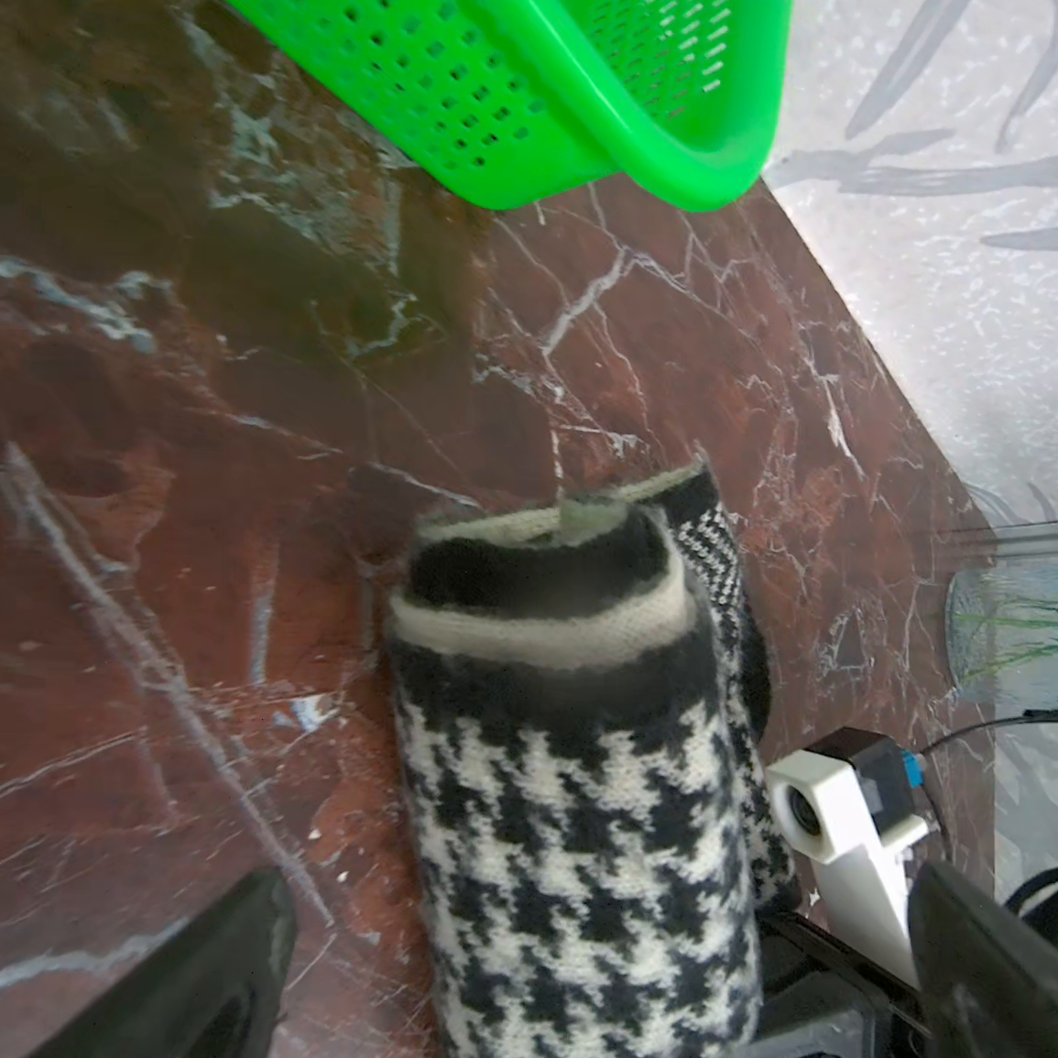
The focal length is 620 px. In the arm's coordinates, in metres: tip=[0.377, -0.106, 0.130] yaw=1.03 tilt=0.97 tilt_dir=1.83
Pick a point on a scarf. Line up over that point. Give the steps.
Scarf: at (581, 809)
Spot straight below the gripper: (306, 786)
Error right in the image ≈ 0.041 m
Error up in the image ≈ -0.002 m
Image right, in the arm's axes = (cos(yaw), sin(yaw)) = (cos(1.03), sin(1.03)) = (0.515, 0.857)
Image up, in the arm's axes = (-sin(yaw), cos(yaw)) = (-0.857, 0.515)
Move = error right × image right + error up × image up = 0.041 × (0.515, 0.857) + (-0.002) × (-0.857, 0.515) = (0.023, 0.034) m
Goal = tip + move = (0.377, -0.106) + (0.023, 0.034) = (0.400, -0.072) m
Length of the move = √(0.023² + 0.034²) = 0.041 m
Already lined up (within 0.02 m)? 0.041 ≥ 0.02, so no
